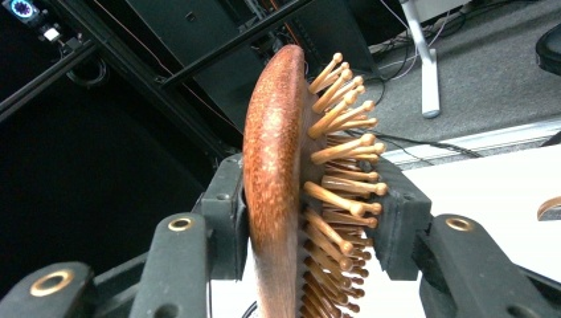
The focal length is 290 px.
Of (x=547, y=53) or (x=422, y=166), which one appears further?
(x=422, y=166)

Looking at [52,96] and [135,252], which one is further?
[135,252]

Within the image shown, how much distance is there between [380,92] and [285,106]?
163.8cm

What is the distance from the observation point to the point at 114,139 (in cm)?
121.1

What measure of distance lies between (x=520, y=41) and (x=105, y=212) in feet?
6.22

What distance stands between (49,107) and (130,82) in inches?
11.97

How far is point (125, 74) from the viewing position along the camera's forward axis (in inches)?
47.10

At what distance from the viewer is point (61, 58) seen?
1.05m

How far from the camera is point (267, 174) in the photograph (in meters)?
0.07

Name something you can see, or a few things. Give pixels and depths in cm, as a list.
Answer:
- hairbrush (274,166): 7.0 cm

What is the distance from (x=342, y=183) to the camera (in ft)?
0.28

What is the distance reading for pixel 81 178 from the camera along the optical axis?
1.09 meters

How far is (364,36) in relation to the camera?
179.6 centimetres

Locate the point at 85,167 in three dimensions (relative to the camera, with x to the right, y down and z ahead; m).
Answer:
(-0.755, 0.035, 1.107)

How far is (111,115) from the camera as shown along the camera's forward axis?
1.22m

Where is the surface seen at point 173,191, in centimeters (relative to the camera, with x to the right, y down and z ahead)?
(-51.8, 16.1, 140.5)

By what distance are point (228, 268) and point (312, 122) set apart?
4.9 cm
